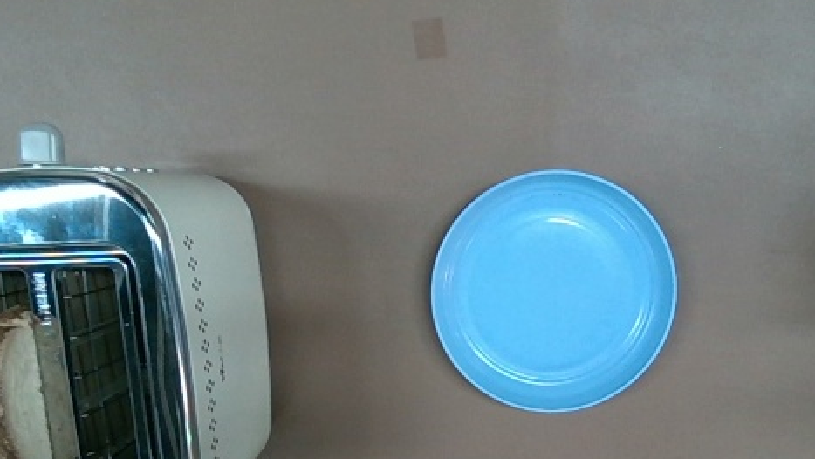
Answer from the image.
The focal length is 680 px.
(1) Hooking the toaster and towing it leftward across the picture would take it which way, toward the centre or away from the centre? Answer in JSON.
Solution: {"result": "away from the centre"}
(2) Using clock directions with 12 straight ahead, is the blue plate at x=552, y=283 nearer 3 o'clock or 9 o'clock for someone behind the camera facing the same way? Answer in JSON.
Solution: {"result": "3 o'clock"}
